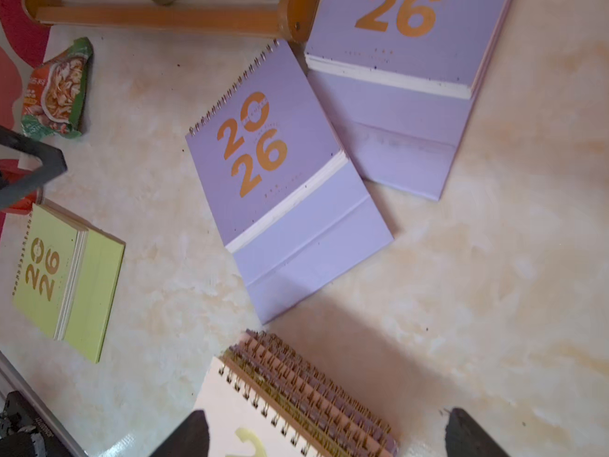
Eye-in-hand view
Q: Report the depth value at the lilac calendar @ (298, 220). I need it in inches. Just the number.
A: 11.5
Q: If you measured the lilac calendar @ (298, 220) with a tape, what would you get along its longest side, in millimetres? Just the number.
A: 215
